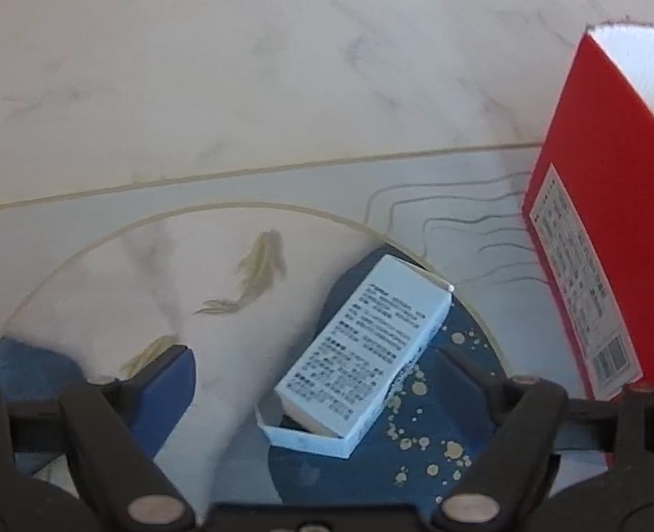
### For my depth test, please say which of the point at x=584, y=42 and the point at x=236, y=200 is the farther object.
point at x=236, y=200

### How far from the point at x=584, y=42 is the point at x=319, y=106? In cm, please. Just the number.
16.8

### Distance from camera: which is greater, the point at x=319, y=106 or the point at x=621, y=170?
point at x=319, y=106

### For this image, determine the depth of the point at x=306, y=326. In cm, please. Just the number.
23.1

